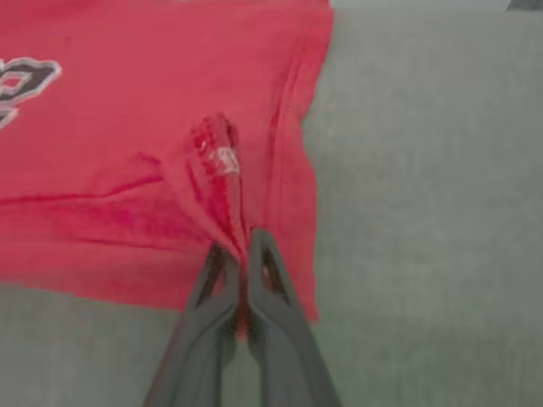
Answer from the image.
distance camera to the point at (324, 263) ... 18.0 cm
distance camera to the point at (160, 11) ... 24.5 cm
distance camera to the point at (314, 131) ... 21.3 cm
distance camera to the point at (374, 343) ... 16.7 cm
distance camera to the point at (20, 400) ... 15.0 cm
distance camera to the point at (337, 353) ... 16.4 cm
the point at (94, 117) observed depth ... 20.0 cm
estimated 3D distance, the point at (160, 11) to the point at (337, 353) ... 22.2 cm
